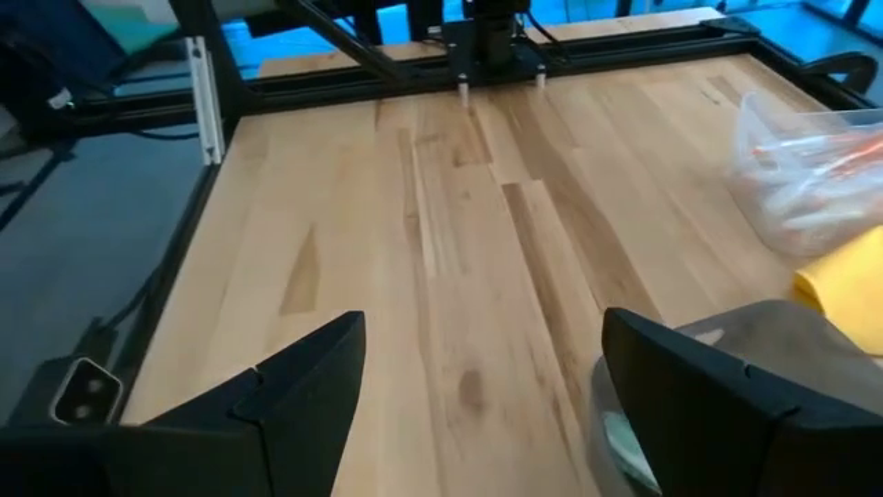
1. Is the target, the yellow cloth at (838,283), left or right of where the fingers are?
right
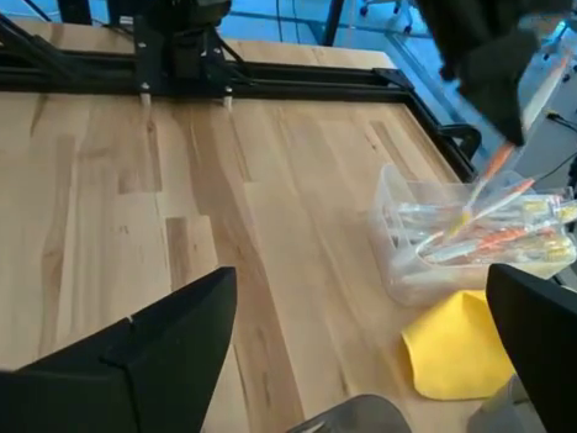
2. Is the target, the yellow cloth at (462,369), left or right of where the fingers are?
right
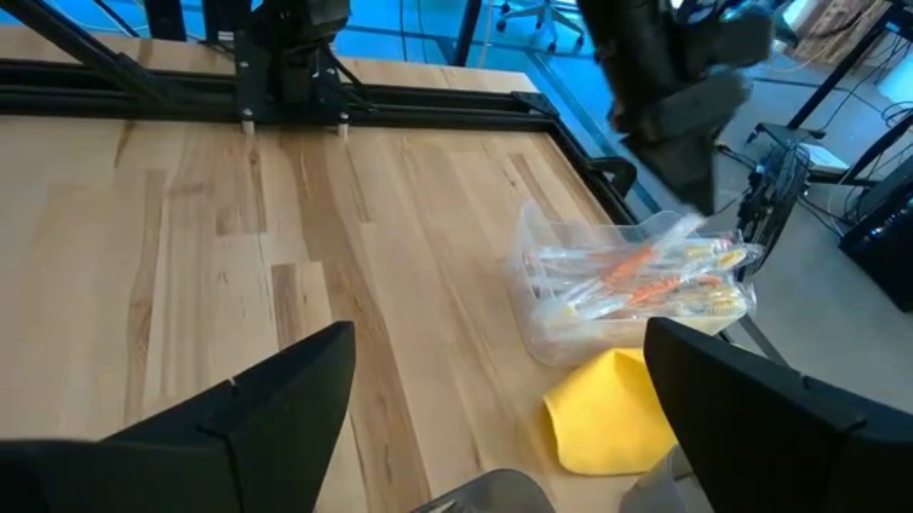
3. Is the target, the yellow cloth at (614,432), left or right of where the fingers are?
right
